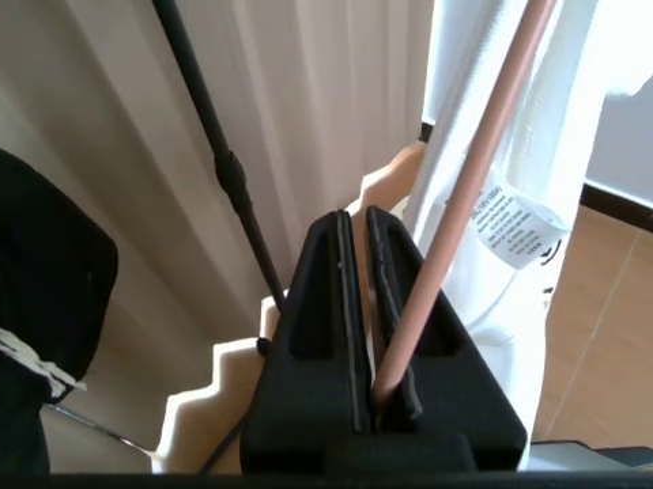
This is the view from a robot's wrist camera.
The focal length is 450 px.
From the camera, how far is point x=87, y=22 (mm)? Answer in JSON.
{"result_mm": 520}
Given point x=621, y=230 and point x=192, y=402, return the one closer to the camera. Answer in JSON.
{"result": "point x=192, y=402"}
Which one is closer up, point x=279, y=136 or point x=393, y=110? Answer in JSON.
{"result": "point x=279, y=136"}
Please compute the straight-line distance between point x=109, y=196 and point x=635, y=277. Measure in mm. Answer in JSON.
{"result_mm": 1396}
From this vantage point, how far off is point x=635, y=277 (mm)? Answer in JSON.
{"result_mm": 1291}
